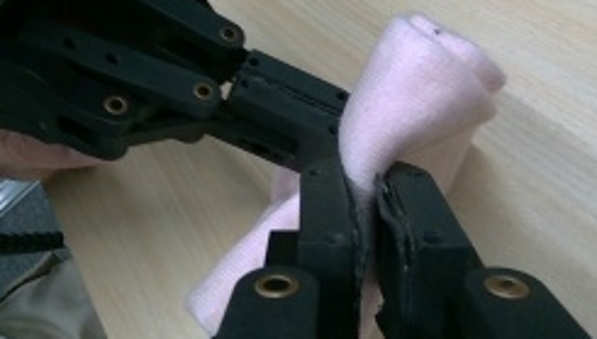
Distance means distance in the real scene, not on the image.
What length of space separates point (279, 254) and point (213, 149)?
144 millimetres

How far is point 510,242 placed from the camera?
153 mm

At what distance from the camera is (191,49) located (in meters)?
0.162

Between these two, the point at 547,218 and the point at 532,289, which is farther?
the point at 547,218

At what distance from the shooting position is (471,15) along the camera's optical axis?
0.640 feet

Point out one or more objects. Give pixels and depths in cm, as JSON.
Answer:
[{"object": "pink sock", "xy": [422, 71], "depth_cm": 9.1}]

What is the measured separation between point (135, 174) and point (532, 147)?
15.9 cm

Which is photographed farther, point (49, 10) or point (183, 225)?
point (183, 225)

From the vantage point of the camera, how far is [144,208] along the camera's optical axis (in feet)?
0.722

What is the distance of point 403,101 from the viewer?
0.092 metres

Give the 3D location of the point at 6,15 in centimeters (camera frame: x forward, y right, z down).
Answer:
(13.1, -7.1, -3.8)

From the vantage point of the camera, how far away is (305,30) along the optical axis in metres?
0.229

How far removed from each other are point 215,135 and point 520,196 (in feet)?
0.304

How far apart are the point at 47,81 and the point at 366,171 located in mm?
83

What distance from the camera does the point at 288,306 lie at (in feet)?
0.197

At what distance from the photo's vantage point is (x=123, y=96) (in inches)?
5.35

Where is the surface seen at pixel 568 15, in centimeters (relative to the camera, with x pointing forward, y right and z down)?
(17.7, 9.3, -5.3)
